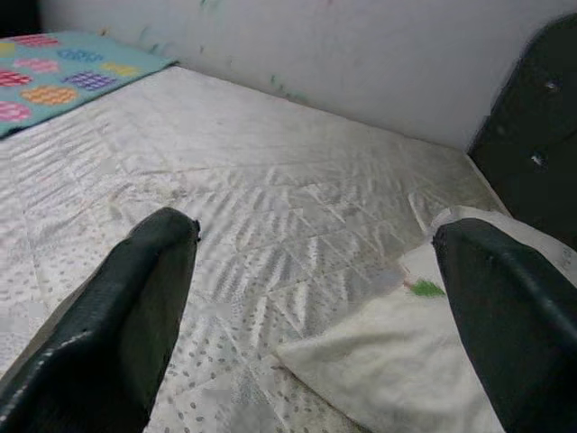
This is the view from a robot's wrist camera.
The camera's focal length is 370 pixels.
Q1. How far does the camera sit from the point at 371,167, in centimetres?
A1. roughly 108.4 cm

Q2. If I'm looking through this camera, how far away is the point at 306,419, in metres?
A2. roughly 0.429 m

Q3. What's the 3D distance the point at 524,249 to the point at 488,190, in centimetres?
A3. roughly 122.1 cm

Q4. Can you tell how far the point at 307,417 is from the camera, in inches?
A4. roughly 17.0 in

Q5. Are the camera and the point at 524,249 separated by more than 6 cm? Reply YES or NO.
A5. YES

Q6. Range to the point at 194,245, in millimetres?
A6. roughly 98 mm

